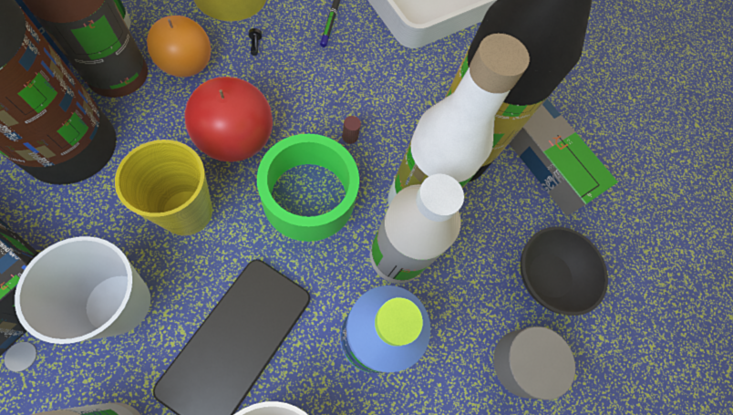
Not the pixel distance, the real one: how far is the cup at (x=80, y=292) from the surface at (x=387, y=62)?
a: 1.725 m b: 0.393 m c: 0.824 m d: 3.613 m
b
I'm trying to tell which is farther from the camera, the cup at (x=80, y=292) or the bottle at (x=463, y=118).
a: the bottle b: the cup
b
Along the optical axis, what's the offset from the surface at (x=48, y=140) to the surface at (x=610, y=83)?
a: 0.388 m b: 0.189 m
b
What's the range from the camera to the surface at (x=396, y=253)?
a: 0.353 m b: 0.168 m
a
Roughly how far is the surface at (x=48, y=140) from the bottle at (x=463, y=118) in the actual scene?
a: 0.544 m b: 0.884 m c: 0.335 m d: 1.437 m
c
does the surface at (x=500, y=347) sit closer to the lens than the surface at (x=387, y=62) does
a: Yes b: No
a
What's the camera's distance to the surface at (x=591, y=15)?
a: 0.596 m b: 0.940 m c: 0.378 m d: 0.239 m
a
